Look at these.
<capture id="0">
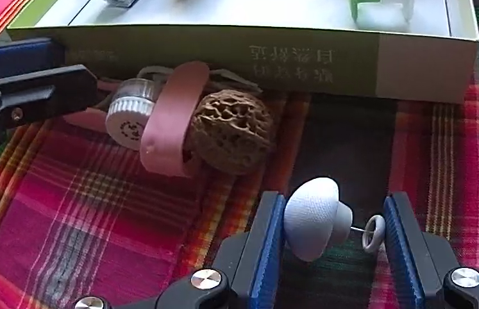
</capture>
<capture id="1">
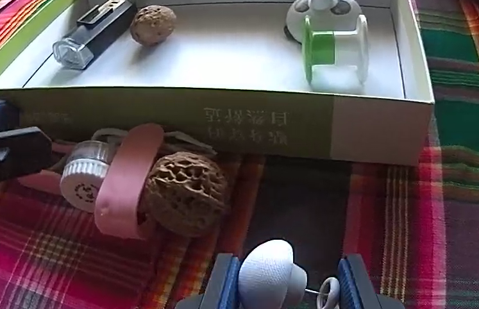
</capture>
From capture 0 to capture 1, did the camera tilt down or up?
up
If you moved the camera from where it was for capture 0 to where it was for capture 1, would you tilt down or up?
up
